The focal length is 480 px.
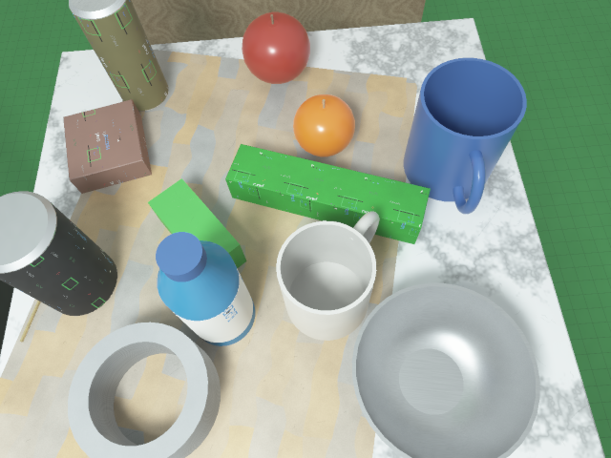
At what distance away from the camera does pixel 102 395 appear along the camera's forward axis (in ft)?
1.286

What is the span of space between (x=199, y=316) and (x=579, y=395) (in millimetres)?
315

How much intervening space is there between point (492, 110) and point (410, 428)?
0.964ft

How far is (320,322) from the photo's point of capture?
1.222 feet

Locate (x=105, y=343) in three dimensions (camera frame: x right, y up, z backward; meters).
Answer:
(-0.159, -0.092, -0.385)

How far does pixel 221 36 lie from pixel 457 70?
1.854 ft

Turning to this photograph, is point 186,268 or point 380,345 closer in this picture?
point 186,268

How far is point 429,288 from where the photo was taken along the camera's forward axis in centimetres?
38.8

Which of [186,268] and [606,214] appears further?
[606,214]

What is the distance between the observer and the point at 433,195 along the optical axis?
18.71 inches

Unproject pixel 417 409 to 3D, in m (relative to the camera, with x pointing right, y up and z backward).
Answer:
(0.091, -0.148, -0.395)

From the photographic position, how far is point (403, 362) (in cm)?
41.2

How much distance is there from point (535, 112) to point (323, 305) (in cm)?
141.2

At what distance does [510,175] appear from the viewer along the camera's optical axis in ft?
1.607

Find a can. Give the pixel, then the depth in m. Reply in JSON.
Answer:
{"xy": [52, 257], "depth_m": 0.355}

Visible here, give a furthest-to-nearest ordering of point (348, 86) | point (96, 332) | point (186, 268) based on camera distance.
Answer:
point (348, 86) > point (96, 332) > point (186, 268)

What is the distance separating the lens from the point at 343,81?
1.809 ft

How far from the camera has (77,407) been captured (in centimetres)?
36.5

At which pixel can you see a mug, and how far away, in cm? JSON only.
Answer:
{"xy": [328, 276], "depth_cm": 44.8}
